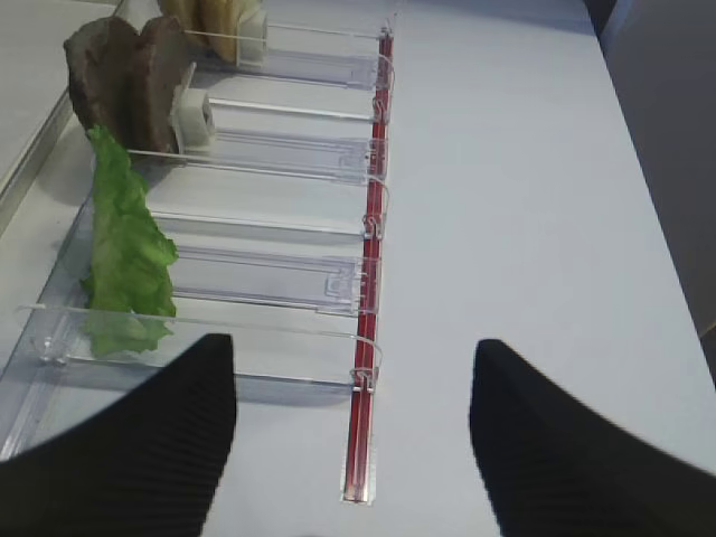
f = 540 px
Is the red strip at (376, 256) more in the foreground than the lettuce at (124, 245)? no
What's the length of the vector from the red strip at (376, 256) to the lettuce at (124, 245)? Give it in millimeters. 152 mm
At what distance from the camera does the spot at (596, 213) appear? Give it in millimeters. 385 mm
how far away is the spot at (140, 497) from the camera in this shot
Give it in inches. 2.8 in
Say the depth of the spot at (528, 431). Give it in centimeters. 8.9 cm
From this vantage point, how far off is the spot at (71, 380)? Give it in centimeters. 28.8 cm
